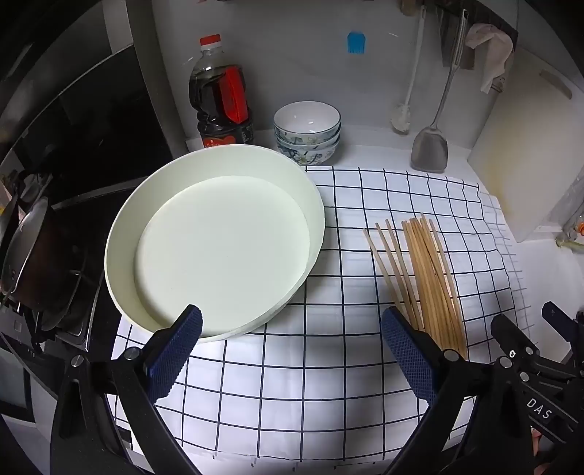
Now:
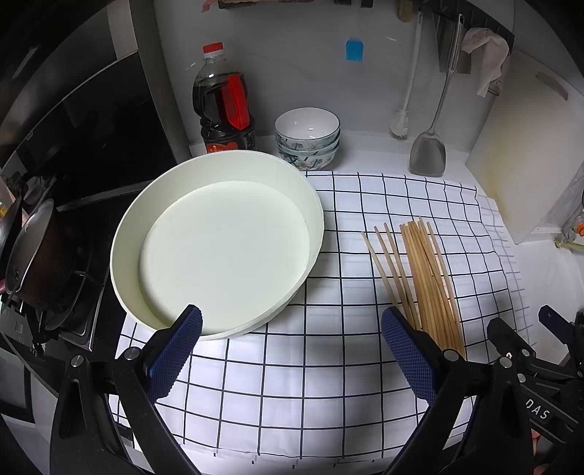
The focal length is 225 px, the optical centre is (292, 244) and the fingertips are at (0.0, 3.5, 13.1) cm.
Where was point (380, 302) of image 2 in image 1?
[382, 301]
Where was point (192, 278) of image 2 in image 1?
[188, 278]
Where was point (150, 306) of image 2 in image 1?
[145, 306]
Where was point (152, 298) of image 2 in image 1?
[148, 298]
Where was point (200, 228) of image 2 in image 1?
[197, 225]
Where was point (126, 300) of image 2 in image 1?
[120, 301]
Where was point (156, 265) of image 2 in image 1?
[151, 264]
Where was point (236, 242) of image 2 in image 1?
[234, 239]
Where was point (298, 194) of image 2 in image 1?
[298, 189]
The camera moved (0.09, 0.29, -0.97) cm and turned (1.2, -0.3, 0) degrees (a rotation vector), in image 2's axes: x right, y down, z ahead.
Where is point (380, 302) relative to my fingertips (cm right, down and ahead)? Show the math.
Match in image 1: (382, 301)
Lens distortion: small
With the camera's turn undone = (382, 301) rotated by (-1.2, 0.3, 0) degrees = (384, 306)
Shift in x = 384 − 380 = 4 px, too small to triangulate
Depth by eye ≈ 27.7 cm
Right of the camera ≈ 11.8 cm
Down from the camera ≈ 7.7 cm
From the fingertips = (right, down, depth) − fingertips = (11.8, 7.7, 27.7) − (0.0, 3.5, 13.1) = (11.8, 4.2, 14.6) cm
Between the fingers? no
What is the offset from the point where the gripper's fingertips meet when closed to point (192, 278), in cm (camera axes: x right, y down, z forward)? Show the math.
Match in image 1: (188, 278)
Lens distortion: small
With the camera's turn undone = (188, 278) rotated by (-1.2, 0.3, 0) degrees = (189, 283)
Shift in y = 283 − 278 = 5 px, too small to triangulate
Depth by eye ≈ 27.4 cm
Right of the camera ≈ -13.2 cm
Down from the camera ≈ 4.5 cm
From the fingertips = (right, down, depth) − fingertips = (-13.2, 4.5, 27.4) − (0.0, 3.5, 13.1) = (-13.2, 1.0, 14.3) cm
Between the fingers? no
